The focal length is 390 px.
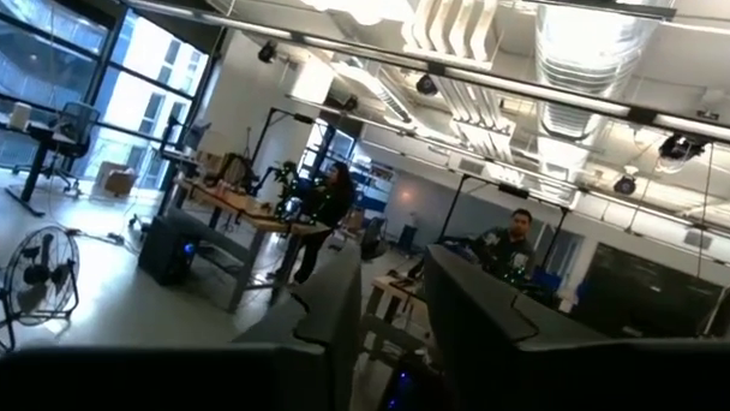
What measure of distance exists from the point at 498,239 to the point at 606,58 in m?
1.827

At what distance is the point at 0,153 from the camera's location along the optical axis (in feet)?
13.854

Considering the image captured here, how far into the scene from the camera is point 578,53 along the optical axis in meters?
2.389

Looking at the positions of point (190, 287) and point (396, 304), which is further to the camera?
point (190, 287)

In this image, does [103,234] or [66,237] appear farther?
[103,234]

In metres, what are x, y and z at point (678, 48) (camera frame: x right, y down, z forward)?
(2.203, -1.098, 2.693)

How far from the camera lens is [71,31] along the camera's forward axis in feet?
14.162

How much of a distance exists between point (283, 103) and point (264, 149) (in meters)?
1.273

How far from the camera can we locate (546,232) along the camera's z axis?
463.4 cm

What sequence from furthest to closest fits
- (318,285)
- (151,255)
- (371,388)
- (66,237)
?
(151,255)
(371,388)
(66,237)
(318,285)

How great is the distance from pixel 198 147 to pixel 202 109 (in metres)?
1.735

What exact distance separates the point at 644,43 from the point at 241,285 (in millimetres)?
3491

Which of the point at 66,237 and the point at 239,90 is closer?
the point at 66,237

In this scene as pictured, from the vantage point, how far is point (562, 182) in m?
5.261

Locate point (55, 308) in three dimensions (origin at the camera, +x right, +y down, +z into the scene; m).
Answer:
(-1.996, 0.663, 2.506)

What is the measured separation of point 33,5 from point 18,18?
0.200 m

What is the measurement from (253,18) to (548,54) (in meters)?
3.663

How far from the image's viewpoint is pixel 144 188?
5484mm

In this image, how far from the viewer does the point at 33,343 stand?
2.243 m

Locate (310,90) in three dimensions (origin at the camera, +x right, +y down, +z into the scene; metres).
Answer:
(-0.846, -1.774, 6.011)

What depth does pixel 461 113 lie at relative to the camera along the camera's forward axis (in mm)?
4944

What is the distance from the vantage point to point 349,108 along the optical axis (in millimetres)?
6130

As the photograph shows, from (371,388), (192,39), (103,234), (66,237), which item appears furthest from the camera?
(192,39)
